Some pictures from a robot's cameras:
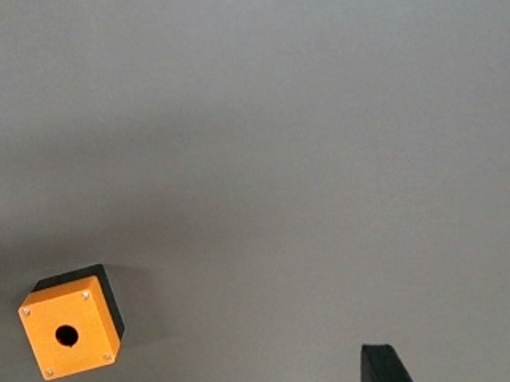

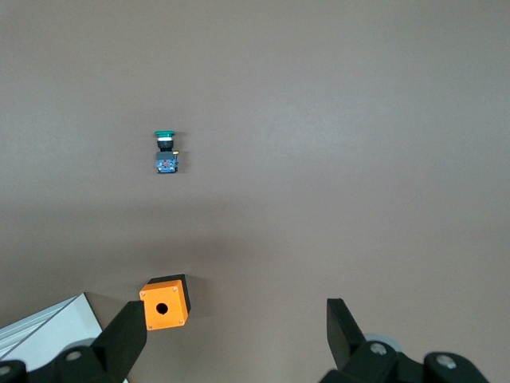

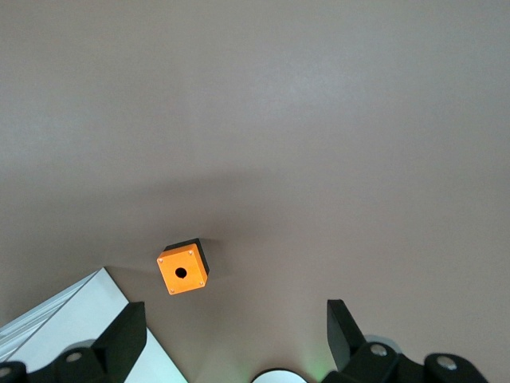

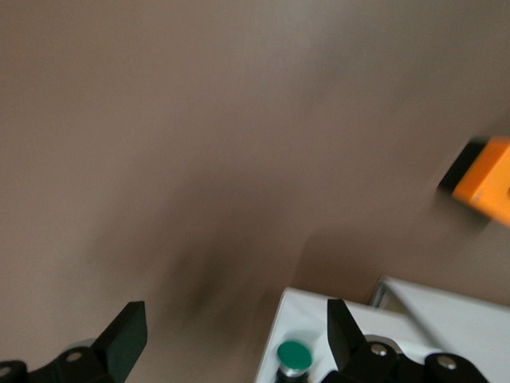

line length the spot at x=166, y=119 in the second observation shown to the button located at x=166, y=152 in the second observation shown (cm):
6.6
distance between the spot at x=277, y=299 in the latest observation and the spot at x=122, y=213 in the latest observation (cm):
23.4
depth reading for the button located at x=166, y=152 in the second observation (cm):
57.4
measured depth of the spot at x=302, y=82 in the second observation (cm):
58.3
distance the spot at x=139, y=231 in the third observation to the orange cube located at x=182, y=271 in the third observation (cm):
12.6
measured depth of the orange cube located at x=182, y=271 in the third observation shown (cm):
58.1
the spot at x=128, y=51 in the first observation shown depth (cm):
57.1
